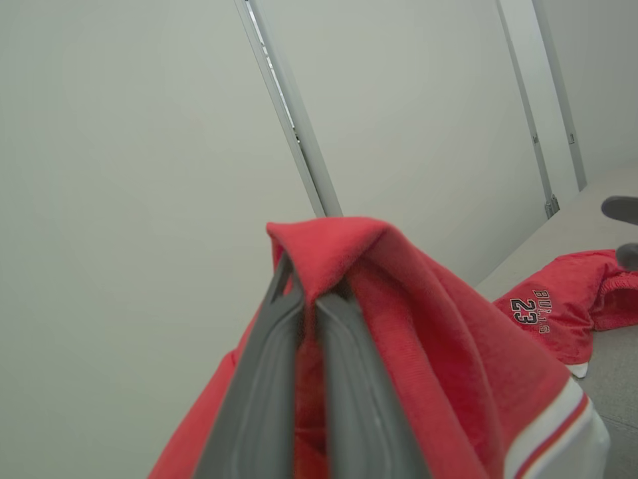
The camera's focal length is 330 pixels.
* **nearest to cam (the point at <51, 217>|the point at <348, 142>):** The point at <51, 217>.
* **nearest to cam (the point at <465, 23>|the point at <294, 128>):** The point at <294, 128>.
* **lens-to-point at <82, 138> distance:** 51 cm.
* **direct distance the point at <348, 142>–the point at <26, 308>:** 71 cm.
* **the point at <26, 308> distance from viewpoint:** 47 cm.
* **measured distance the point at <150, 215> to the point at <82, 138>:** 16 cm.
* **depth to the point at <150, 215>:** 57 cm.
